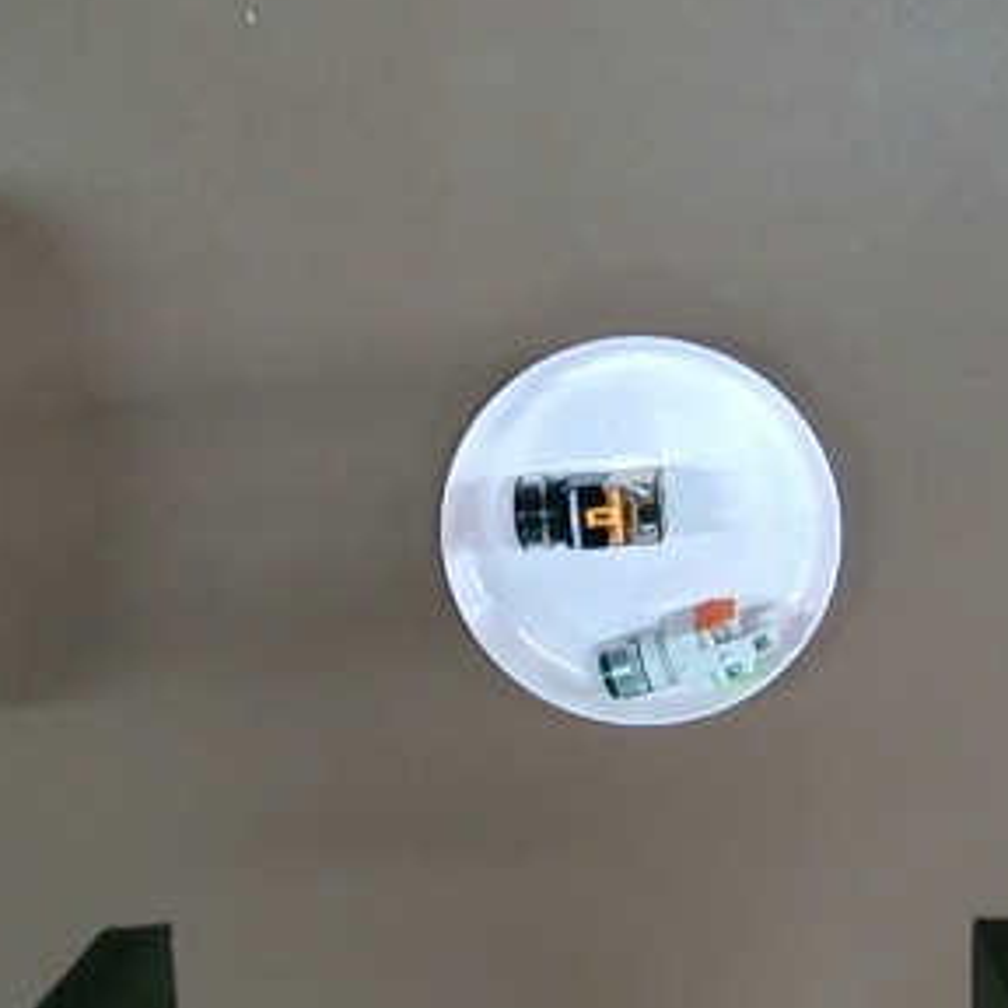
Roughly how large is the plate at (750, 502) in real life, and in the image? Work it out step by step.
True size ≈ 18.6 cm
Opposite edges: (451, 467), (830, 594)
Apparent size = √((830 − 451)² + (594 − 467)²) = 400 px
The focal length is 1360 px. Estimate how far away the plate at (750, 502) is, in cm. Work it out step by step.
Distance = focal length × true size ÷ apparent size = 1360 × 18.6 ÷ 400 = 63.2 cm
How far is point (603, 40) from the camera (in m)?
0.60
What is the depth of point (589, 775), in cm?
67.3
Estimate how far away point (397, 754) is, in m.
0.68
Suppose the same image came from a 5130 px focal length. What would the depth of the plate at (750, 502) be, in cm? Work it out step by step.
Distance = focal length × true size ÷ apparent size = 5130 × 18.6 ÷ 400 = 238.5 cm
